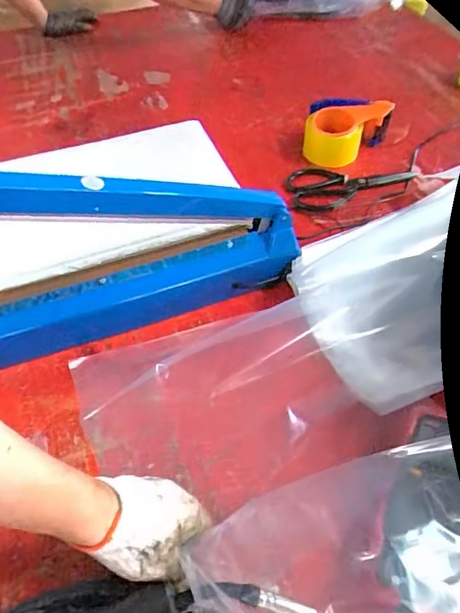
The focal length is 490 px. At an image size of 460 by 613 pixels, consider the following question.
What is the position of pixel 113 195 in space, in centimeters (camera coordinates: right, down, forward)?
(-12.7, -12.1, 52.7)

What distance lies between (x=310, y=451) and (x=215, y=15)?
1.142 meters

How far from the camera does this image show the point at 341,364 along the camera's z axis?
1.891 ft

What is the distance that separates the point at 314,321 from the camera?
2.018ft

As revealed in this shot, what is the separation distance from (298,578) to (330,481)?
0.093 metres

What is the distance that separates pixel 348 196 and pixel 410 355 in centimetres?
32.8

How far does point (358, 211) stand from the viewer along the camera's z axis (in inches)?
31.39

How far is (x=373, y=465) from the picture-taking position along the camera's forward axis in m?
0.488

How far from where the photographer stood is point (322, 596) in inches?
17.29

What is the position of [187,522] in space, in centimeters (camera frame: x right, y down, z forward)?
(-3.8, 19.3, 43.3)

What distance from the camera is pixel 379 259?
2.209ft

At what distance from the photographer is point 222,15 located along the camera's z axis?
1.213 meters

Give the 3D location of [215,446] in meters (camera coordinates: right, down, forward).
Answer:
(-0.017, 0.161, 0.558)

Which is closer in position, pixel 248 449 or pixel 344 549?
pixel 344 549

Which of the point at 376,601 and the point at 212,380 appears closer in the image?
the point at 376,601

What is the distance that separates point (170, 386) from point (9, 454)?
271 millimetres

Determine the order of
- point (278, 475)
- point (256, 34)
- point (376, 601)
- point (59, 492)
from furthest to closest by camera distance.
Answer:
point (256, 34) → point (278, 475) → point (376, 601) → point (59, 492)

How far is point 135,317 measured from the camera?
647mm

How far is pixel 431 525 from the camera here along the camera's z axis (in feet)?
1.482

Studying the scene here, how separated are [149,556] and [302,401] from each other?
0.804ft

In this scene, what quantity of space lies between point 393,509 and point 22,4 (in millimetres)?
1333

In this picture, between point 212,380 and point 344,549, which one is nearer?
point 344,549

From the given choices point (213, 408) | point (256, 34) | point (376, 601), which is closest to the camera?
point (376, 601)
